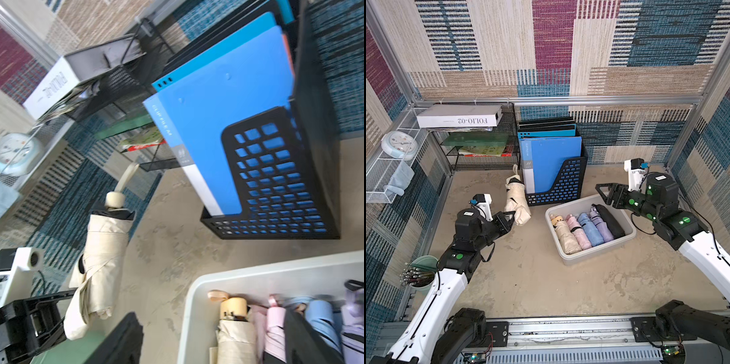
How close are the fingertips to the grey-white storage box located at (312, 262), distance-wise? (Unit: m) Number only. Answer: 0.200
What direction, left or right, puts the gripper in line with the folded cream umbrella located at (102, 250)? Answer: left
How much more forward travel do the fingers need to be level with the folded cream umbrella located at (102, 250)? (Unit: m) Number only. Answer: 0.196
